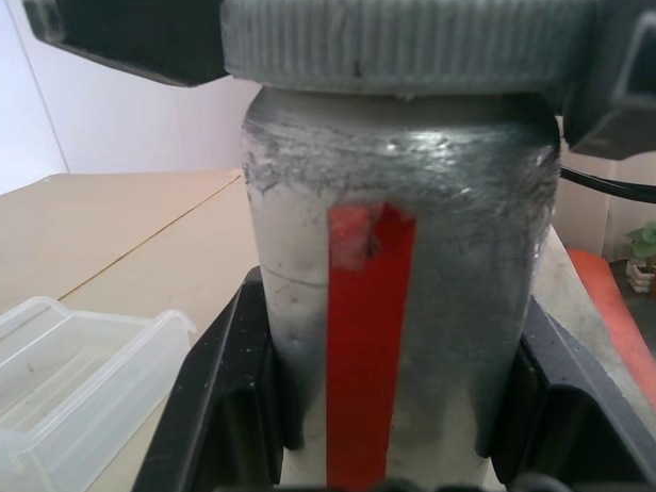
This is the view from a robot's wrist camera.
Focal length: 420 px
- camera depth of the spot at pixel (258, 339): 6.6 centimetres
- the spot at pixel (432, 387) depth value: 5.9 centimetres
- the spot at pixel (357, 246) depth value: 5.5 centimetres
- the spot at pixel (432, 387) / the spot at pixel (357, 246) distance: 2.3 centimetres
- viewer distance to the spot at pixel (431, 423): 6.3 centimetres
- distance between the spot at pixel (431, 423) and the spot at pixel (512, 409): 1.4 centimetres
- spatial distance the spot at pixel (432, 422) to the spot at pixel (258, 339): 2.9 centimetres
